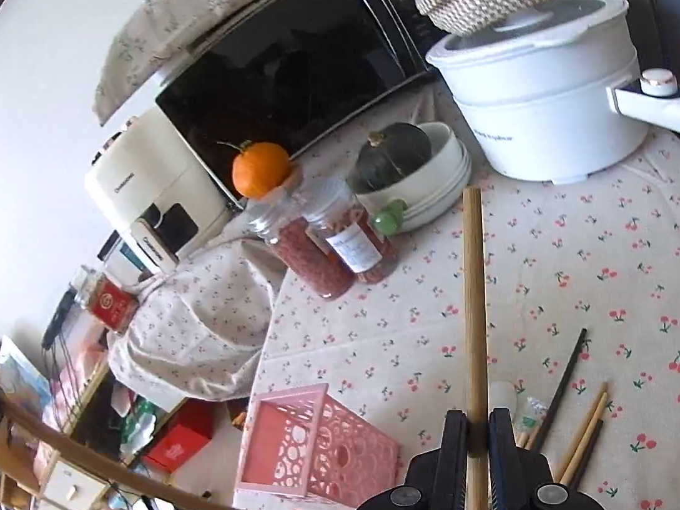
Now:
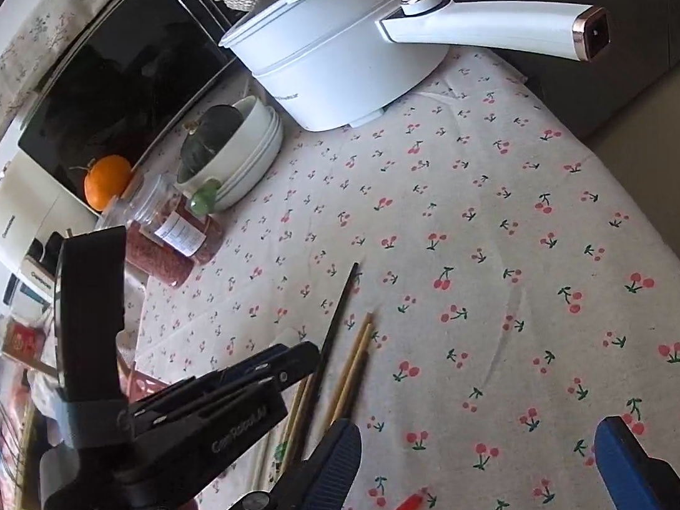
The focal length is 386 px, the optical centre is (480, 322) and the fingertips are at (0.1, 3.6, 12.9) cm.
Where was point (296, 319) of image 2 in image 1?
[510, 371]
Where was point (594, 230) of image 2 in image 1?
out of view
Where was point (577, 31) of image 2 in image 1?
out of view
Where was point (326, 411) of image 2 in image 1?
[555, 470]
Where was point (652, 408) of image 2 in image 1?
out of view
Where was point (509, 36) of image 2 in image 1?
out of view
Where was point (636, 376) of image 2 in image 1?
out of view
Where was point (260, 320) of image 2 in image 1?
[458, 362]
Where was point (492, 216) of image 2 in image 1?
out of view
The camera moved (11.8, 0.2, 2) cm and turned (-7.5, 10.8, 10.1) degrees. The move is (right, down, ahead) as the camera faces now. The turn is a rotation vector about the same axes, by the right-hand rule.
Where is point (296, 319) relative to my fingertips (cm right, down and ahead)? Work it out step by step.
Match in image 1: (510, 371)
Lens distortion: too large to triangulate
Estimated depth ≈ 28.6 cm
Right of the camera ≈ -14.8 cm
Down from the camera ≈ -0.3 cm
From the fingertips = (right, down, depth) - fingertips = (-14.8, -0.3, 28.6) - (0.1, 3.6, 12.9) = (-14.9, -3.9, 15.7) cm
Is that point where the fingertips would close? no
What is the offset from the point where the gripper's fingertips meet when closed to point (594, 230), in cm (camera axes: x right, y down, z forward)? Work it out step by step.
Match in image 1: out of view, so can't triangulate
Estimated depth ≈ 22.9 cm
Right of the camera ≈ 7.2 cm
Down from the camera ≈ -5.8 cm
From the fingertips = (right, down, depth) - fingertips = (7.2, -5.8, 22.9) - (0.1, 3.6, 12.9) = (7.1, -9.4, 10.0) cm
Is that point where the fingertips would close? no
